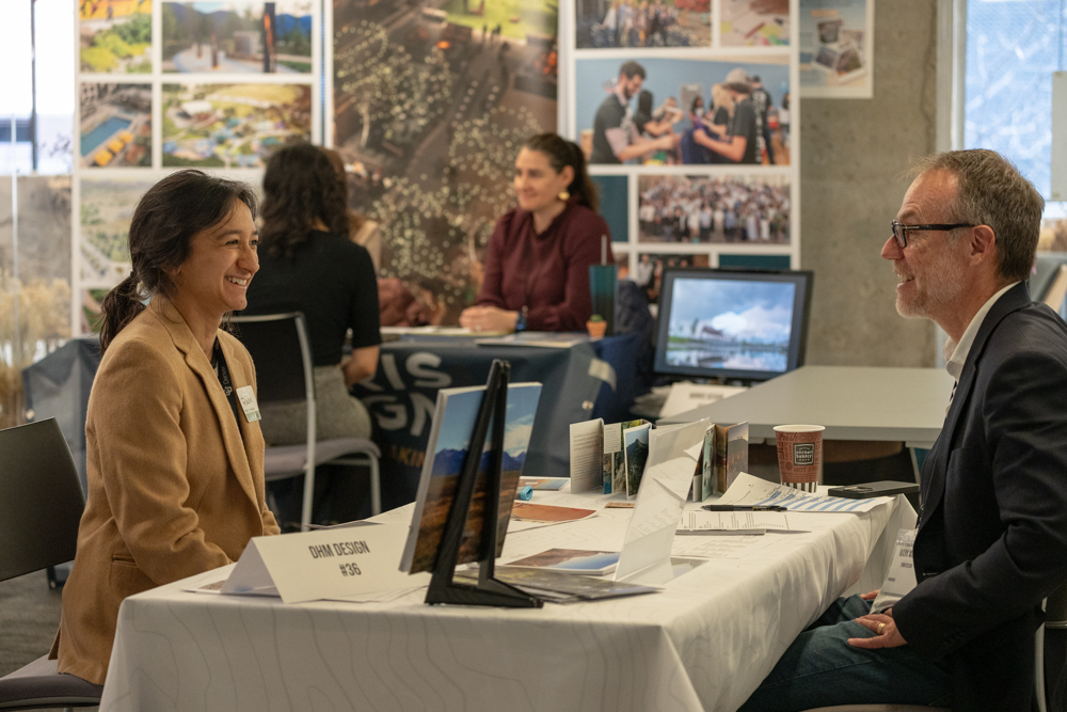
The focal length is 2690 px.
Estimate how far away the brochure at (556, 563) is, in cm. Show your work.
Edges: (507, 563), (614, 570)
Physical span: about 17.6 cm
Apparent span = sqrt((614 - 507)^2 + (570 - 563)^2) = 107 px
Depth = focal length * physical span / apparent span = 2690 * 17.6 / 107 = 442.5 cm
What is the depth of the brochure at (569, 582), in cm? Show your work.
Edges: (454, 576), (659, 590)
Physical span: about 32.5 cm
Apparent span = sqrt((659 - 454)^2 + (590 - 576)^2) = 205 px
Depth = focal length * physical span / apparent span = 2690 * 32.5 / 205 = 426.5 cm
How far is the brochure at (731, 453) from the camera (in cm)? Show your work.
Edges: (724, 425), (724, 492)
Physical span: about 12.2 cm
Apparent span = 492 - 425 = 67 px
Depth = focal length * physical span / apparent span = 2690 * 12.2 / 67 = 489.8 cm
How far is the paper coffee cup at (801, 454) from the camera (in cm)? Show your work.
Edges: (802, 424), (802, 490)
Physical span: about 12.2 cm
Apparent span = 490 - 424 = 66 px
Depth = focal length * physical span / apparent span = 2690 * 12.2 / 66 = 497.2 cm
